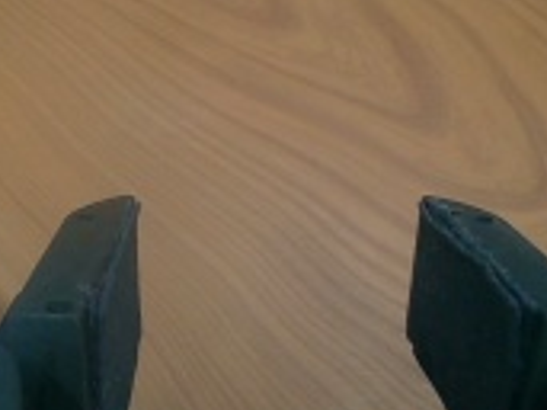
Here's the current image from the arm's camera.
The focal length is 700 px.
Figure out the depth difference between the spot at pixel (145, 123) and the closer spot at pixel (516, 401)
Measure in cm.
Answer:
11.4 cm
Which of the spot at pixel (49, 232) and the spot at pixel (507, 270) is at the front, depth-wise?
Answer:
the spot at pixel (507, 270)
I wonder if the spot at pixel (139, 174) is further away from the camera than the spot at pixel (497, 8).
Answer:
no
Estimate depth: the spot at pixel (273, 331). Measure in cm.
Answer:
16.1 cm
